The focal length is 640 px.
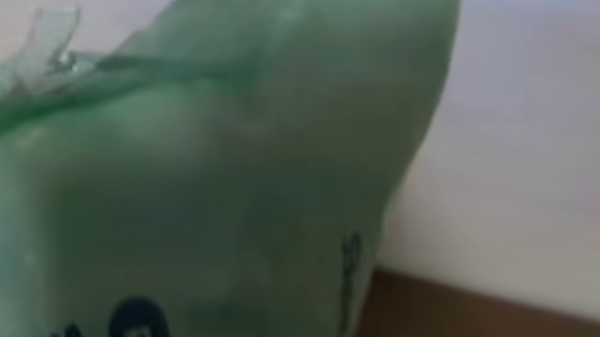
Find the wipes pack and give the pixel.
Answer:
(159, 236)

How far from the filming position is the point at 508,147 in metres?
0.236

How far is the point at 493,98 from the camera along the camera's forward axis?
0.225m

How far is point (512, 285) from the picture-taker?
0.264 metres

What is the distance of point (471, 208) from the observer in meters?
0.250

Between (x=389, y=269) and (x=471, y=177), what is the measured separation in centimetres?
4.9

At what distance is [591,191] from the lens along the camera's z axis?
0.243 m

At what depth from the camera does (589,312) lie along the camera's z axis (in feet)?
0.877

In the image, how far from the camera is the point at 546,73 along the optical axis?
219 mm

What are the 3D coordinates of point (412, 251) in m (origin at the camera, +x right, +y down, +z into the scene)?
(0.043, 0.033, 0.260)

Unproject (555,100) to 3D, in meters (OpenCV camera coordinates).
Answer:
(0.082, -0.022, 0.224)

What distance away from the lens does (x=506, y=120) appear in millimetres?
229

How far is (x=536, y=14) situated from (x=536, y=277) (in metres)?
0.107
